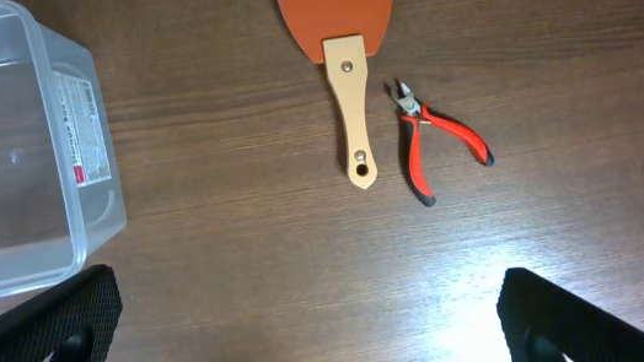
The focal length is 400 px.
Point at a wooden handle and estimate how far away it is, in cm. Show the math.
Pixel: (345, 50)
Edges: (342, 37), (363, 187)
Size in the image = √((363 − 342)² + (187 − 37)²) = 151 px
True size ≈ 12.9 cm
Depth = focal length × true size ÷ size in the image = 400 × 12.9 ÷ 151 = 34.2 cm
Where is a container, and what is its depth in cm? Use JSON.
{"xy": [20, 209], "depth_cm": 35.1}
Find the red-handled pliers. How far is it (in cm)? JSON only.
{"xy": [419, 114], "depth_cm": 34.8}
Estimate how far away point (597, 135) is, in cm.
36.1
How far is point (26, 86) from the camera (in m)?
0.348
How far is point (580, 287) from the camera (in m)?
0.364
